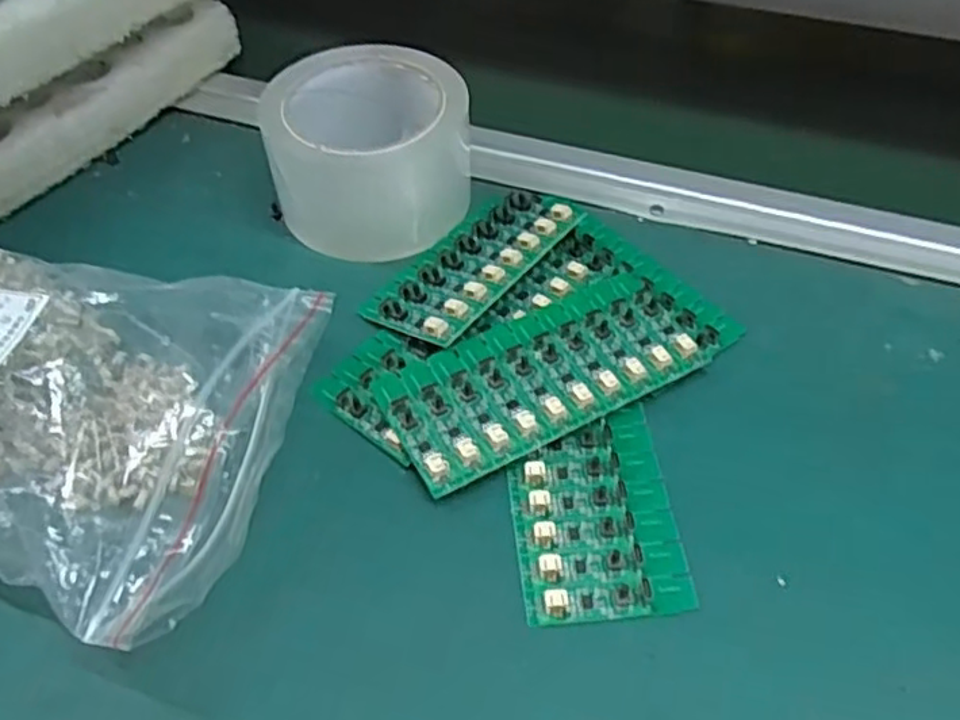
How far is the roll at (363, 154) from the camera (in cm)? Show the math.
Edge pixels: (363, 44), (363, 262)
True size ≈ 11.6 cm
Size in pixels = 262 - 44 = 218 px
Focal length ≈ 800 px
Distance from the camera = focal length × true size / size in pixels = 800 × 11.6 / 218 = 42.6 cm
